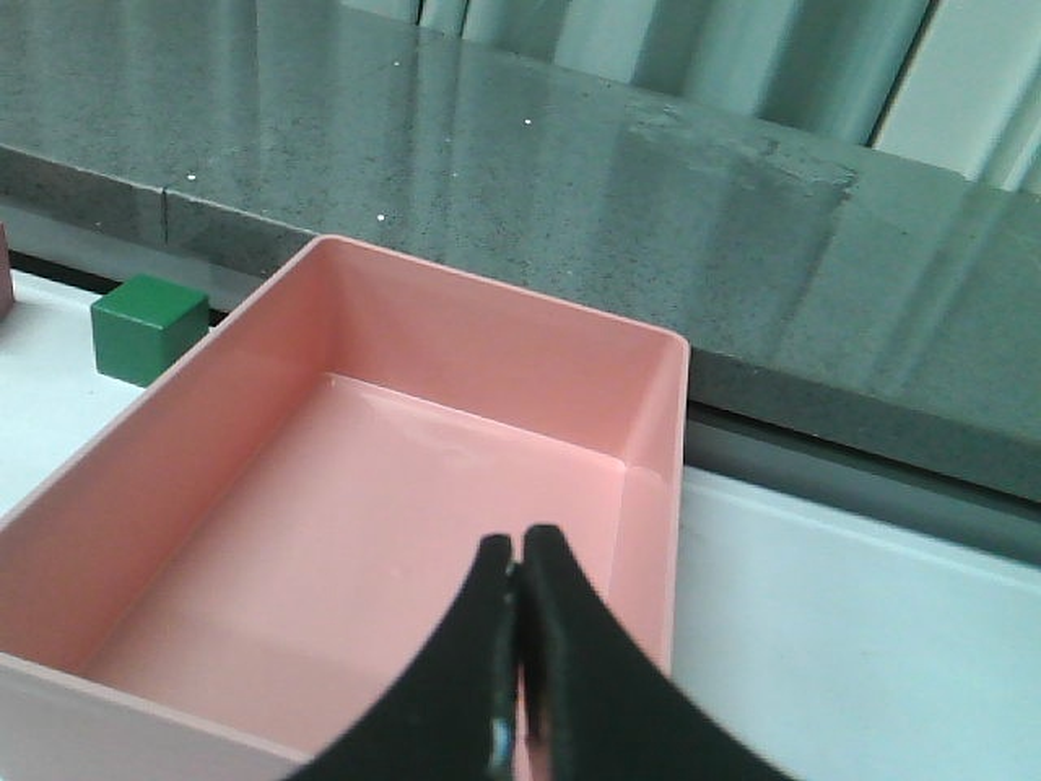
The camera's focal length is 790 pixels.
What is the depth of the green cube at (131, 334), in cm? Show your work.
Actual size ≈ 7.2 cm
Endpoints: (97, 366), (185, 286)
Size in pixels = √((185 − 97)² + (366 − 286)²) = 119 px
Depth = focal length × actual size / size in pixels = 790 × 7.2 / 119 = 47.8 cm
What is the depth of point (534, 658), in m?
0.091
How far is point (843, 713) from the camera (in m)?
0.410
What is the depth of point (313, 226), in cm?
52.2
